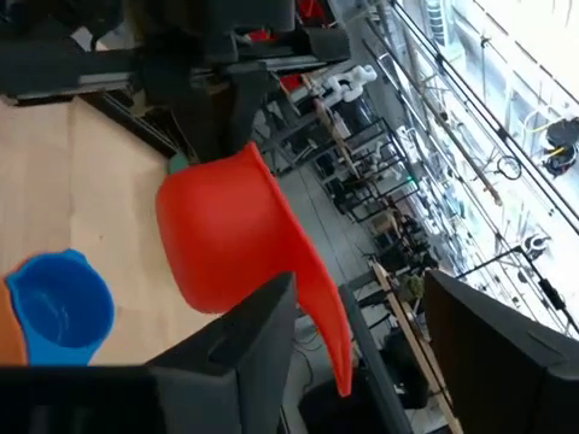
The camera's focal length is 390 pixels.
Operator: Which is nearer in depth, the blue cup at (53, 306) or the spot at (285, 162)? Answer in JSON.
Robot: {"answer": "blue cup at (53, 306)"}
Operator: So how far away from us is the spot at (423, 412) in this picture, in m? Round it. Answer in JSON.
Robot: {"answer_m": 2.7}
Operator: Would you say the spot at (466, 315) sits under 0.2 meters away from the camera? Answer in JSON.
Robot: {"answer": true}
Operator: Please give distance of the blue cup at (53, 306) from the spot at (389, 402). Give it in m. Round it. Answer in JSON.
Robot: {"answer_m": 2.5}
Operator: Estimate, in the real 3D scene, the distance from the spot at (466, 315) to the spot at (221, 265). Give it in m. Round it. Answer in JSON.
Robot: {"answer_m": 0.1}
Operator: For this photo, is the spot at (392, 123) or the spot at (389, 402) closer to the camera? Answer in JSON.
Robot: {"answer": "spot at (389, 402)"}
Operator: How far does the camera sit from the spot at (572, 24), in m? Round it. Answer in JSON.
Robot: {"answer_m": 2.9}
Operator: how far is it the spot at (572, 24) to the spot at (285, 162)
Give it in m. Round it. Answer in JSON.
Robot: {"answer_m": 2.9}
